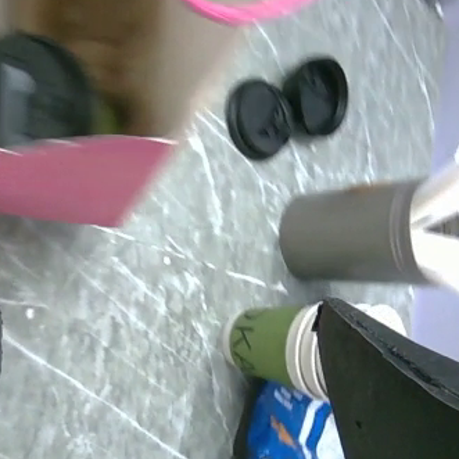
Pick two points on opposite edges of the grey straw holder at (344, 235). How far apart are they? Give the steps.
Physical size ≈ 9.6 cm
Edges: (349, 189), (356, 280)
Size in pixels = √((356 - 349)² + (280 - 189)²) = 91 px
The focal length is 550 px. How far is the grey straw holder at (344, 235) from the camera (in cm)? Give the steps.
Distance from the camera = focal length · physical size / size in pixels = 550 · 9.6 / 91 = 58.0 cm
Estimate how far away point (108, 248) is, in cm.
48.2
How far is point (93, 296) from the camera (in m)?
0.471
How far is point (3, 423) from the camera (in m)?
0.420
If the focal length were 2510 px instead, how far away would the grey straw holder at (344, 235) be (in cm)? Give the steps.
Distance from the camera = focal length · physical size / size in pixels = 2510 · 9.6 / 91 = 264.8 cm
